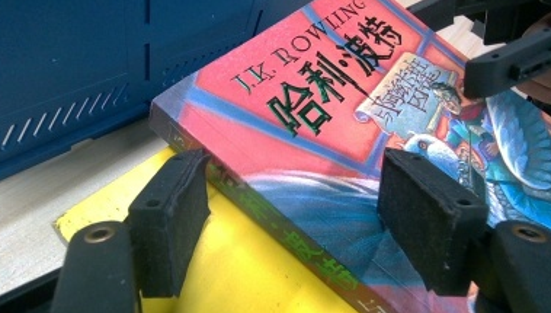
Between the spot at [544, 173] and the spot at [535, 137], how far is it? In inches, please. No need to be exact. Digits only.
1

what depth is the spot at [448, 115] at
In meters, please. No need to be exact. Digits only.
0.16

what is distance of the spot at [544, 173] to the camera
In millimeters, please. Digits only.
160

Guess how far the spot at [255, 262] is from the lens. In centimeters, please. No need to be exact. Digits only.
11

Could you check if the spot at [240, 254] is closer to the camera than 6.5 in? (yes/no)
Yes

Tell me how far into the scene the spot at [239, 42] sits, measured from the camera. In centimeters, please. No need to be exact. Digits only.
21

